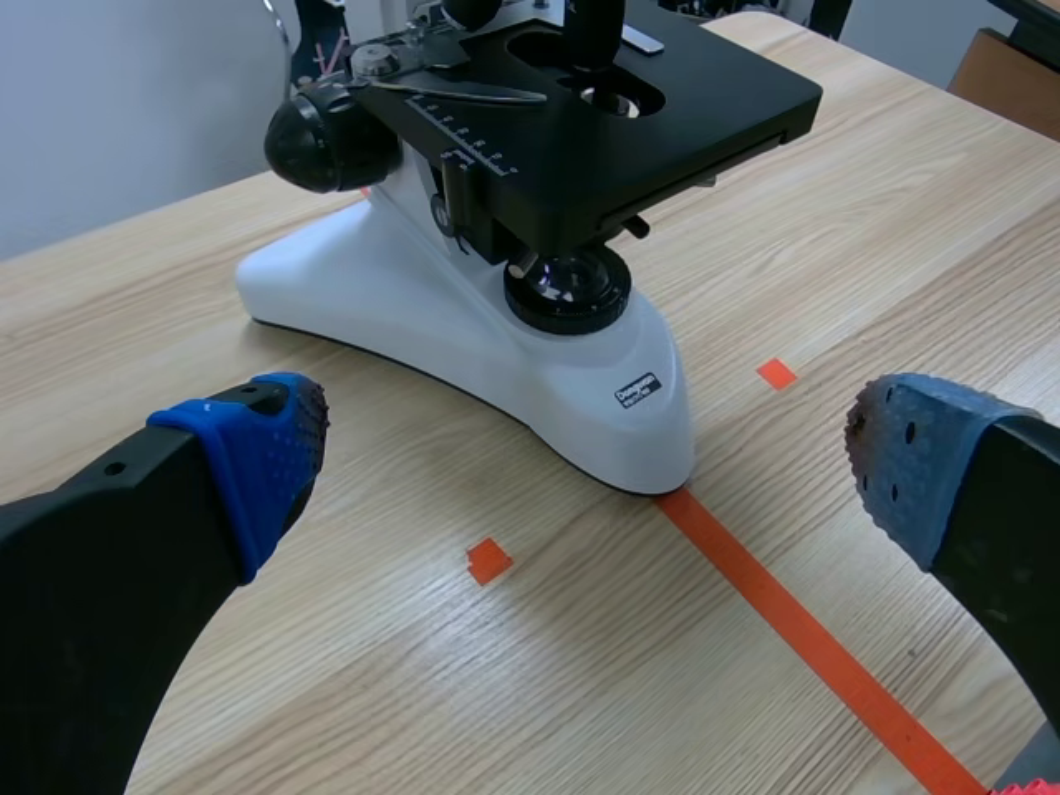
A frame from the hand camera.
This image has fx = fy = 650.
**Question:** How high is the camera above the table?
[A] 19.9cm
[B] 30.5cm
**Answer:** B

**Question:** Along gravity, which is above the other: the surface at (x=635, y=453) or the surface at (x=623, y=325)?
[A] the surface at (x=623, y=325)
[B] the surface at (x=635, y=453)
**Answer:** A

